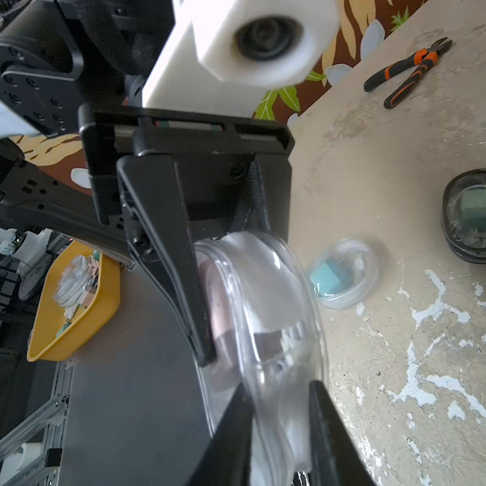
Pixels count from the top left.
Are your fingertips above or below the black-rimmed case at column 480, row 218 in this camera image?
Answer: below
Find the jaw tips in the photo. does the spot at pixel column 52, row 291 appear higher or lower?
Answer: higher
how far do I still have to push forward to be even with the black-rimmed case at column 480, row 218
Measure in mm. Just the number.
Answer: 234
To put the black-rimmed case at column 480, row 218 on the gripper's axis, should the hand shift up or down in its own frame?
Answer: down
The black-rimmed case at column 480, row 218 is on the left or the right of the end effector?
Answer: right
